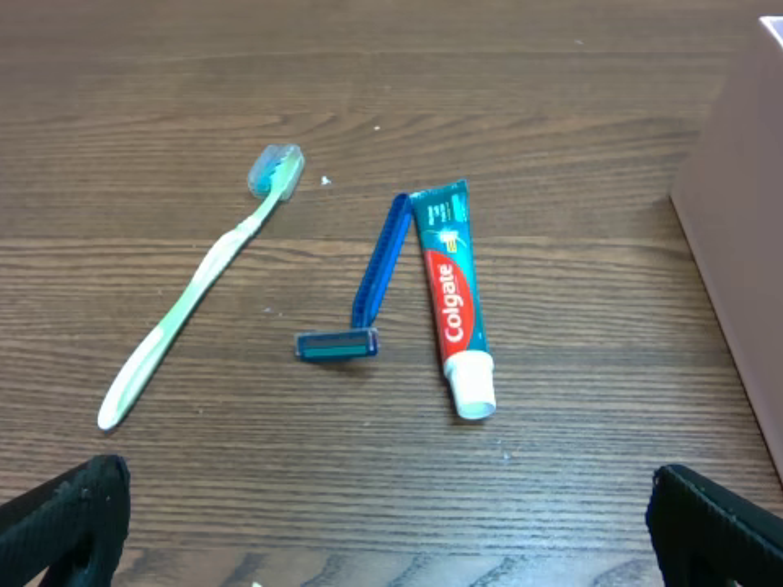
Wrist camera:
Q: The green toothbrush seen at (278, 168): how do the jaws need to move on all three axes to get there in m?
A: left: 0.069, then up: 0.001, then forward: 0.245
Q: In 3D, how far are the fingertips from the blue razor in m? Number only.
A: 0.147
Q: how far is the toothpaste tube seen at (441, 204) in front of gripper along the direction its pointing
Give it in m. Number only.
A: 0.216
Q: so is the toothpaste tube left of the tool tip or what
(Y/N)
A: N
